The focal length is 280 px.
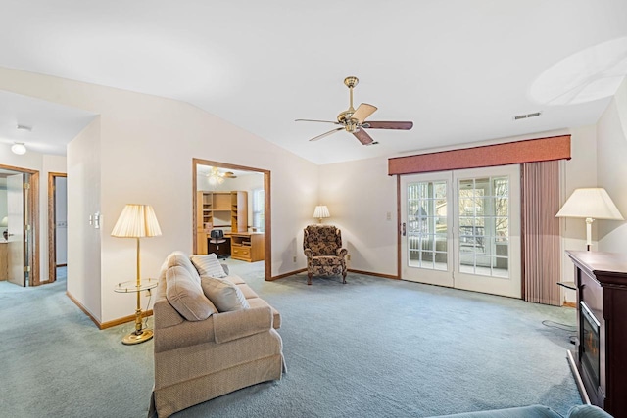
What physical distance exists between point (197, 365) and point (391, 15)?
2.97 m

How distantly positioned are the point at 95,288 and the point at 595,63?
5.80 metres

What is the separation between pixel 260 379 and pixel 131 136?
3.23 metres

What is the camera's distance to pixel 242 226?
27.3 feet

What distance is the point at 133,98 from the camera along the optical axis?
139 inches

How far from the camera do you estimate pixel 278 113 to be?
414 centimetres

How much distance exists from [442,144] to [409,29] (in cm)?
290

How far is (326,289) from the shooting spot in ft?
15.8

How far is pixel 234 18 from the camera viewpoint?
2242mm

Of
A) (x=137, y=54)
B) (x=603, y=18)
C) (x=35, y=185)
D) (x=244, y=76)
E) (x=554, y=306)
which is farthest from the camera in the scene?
(x=35, y=185)

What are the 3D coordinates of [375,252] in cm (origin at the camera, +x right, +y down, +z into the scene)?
(129, 90, 575)

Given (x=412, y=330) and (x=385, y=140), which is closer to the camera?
(x=412, y=330)

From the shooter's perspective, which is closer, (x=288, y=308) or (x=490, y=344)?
(x=490, y=344)

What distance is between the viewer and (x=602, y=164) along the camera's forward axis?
11.3 ft

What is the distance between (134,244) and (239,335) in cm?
230

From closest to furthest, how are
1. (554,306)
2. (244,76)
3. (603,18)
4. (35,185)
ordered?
(603,18) < (244,76) < (554,306) < (35,185)

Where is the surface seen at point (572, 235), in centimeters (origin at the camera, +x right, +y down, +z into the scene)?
(359, 37, 383)

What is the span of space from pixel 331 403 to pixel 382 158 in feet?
14.9

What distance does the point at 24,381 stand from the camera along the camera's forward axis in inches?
88.7

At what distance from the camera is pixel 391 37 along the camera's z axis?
2.38 metres

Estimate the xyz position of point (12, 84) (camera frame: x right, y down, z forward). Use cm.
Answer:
(-298, -123, 273)

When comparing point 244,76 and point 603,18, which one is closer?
point 603,18

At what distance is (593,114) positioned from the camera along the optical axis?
341 cm
